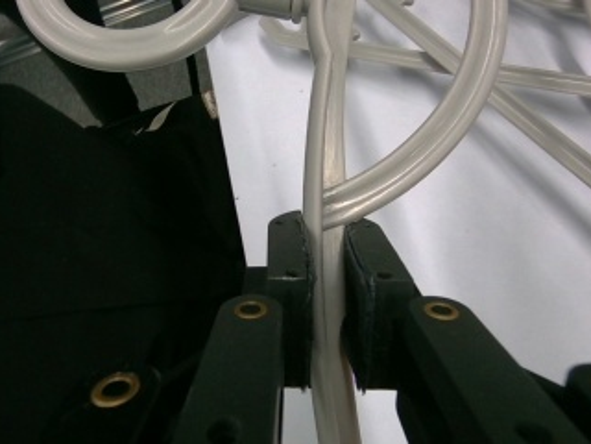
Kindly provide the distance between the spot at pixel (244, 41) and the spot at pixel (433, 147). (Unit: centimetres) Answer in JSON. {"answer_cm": 20.7}
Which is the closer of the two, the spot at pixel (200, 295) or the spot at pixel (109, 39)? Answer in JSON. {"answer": "spot at pixel (109, 39)"}
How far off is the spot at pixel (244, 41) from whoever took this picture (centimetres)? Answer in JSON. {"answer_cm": 26.3}
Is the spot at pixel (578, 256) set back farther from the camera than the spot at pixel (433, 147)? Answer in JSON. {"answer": true}
